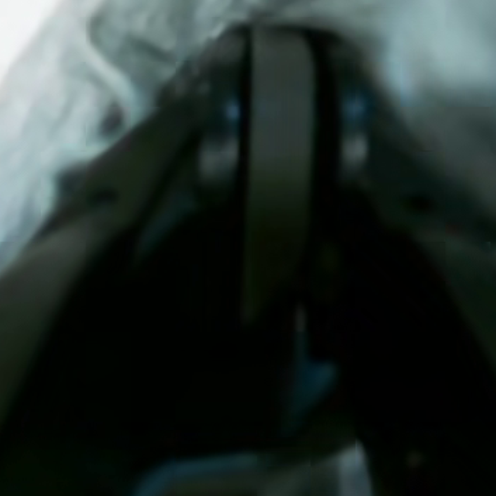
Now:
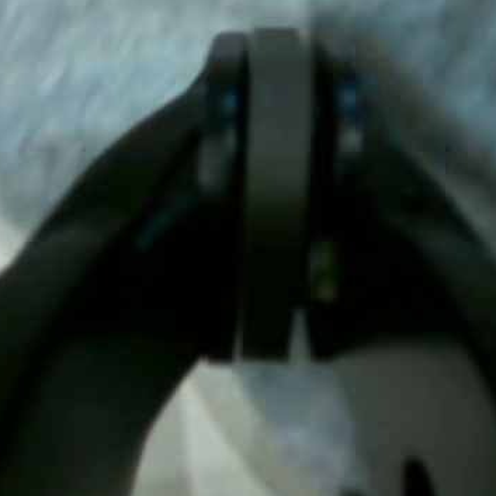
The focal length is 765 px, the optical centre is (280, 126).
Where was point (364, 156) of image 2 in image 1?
on the gripper
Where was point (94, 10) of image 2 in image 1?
hidden
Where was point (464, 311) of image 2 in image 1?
on the gripper
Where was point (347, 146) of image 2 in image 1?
on the gripper
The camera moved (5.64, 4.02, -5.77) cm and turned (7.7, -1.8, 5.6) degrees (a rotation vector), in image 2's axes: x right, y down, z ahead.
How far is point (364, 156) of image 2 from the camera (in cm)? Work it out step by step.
Match in image 1: it moves with the camera, so can't triangulate
Depth by eye ≈ 9.4 cm
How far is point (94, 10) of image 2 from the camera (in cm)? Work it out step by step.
Match in image 1: hidden, so can't triangulate
Depth by eye ≈ 17.2 cm
